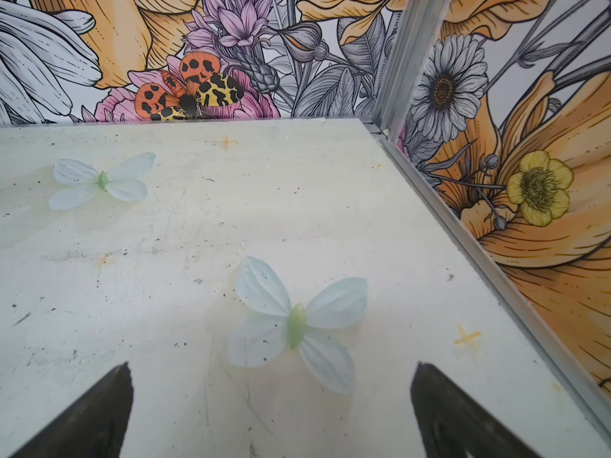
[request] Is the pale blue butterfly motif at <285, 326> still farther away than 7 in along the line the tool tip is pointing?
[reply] no
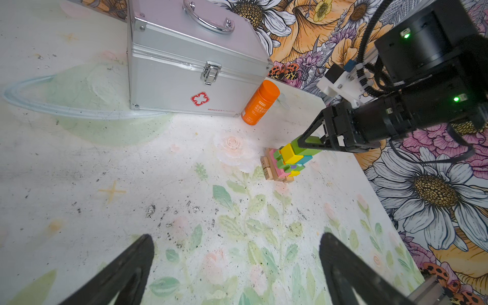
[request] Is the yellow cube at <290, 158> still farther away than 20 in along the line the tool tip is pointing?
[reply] no
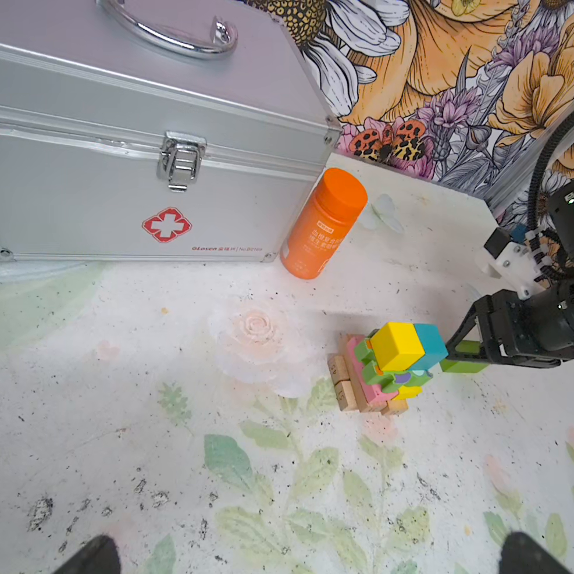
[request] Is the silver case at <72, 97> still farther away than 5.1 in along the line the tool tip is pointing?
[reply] yes
